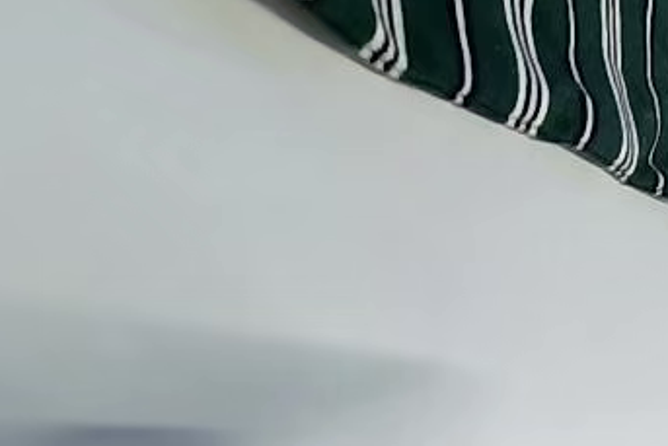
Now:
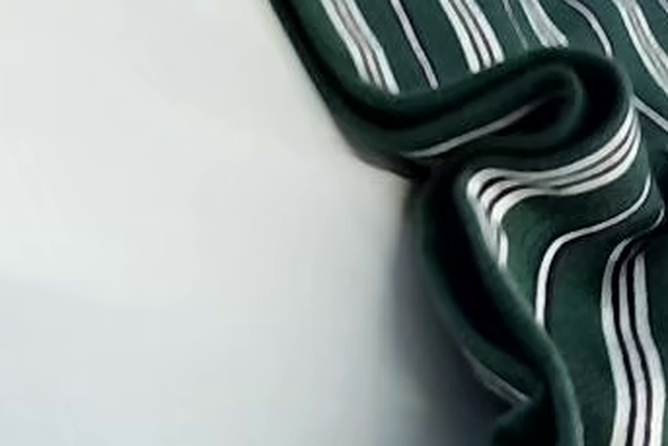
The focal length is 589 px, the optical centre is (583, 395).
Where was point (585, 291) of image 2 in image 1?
moved
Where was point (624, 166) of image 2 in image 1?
out of view
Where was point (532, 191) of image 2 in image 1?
out of view
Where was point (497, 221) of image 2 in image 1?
out of view
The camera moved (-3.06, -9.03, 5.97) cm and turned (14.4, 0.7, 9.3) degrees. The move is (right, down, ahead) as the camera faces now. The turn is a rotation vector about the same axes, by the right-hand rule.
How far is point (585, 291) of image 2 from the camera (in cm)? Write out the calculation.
Same point in image 1: it moved, so can't triangulate
Estimated depth ≈ 11.5 cm
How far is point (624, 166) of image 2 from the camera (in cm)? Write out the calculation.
Same point in image 1: out of view, so can't triangulate
Estimated depth ≈ 11.2 cm
